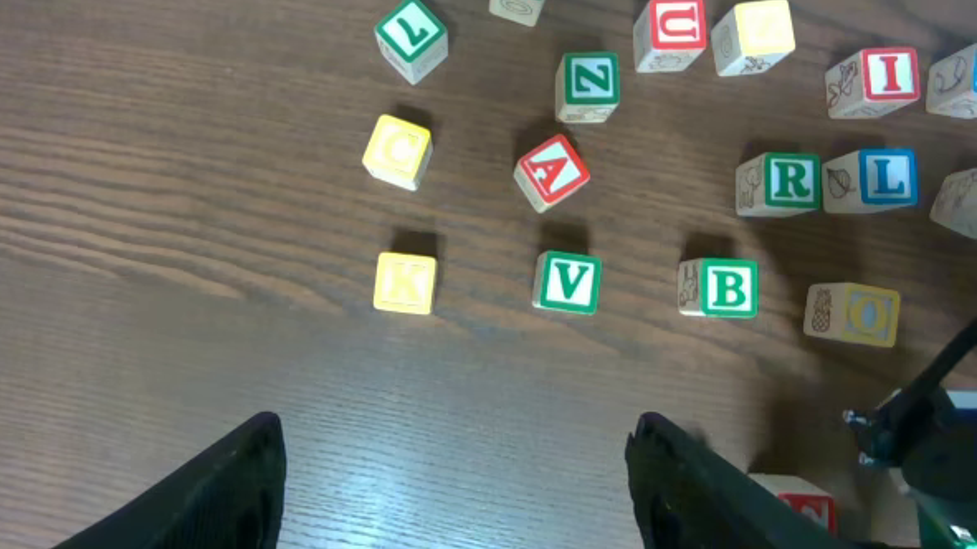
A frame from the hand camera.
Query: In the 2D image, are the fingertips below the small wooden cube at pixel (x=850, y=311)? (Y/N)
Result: Y
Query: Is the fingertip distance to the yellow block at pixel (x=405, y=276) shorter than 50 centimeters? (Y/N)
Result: Y
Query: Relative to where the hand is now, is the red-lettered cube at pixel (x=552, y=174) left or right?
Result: right
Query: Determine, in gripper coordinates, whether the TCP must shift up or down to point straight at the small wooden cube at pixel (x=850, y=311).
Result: down
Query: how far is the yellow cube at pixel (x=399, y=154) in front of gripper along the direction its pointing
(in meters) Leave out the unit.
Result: 0.212
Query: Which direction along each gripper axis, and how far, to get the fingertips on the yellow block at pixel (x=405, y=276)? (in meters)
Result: left 0.024, down 0.063, forward 0.178
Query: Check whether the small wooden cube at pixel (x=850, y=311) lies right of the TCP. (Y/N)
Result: Y
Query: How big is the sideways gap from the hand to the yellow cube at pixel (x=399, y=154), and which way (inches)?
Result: left 1.1
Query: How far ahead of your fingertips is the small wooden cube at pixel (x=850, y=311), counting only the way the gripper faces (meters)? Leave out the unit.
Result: 0.167
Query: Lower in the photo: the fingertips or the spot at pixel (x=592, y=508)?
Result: the spot at pixel (x=592, y=508)
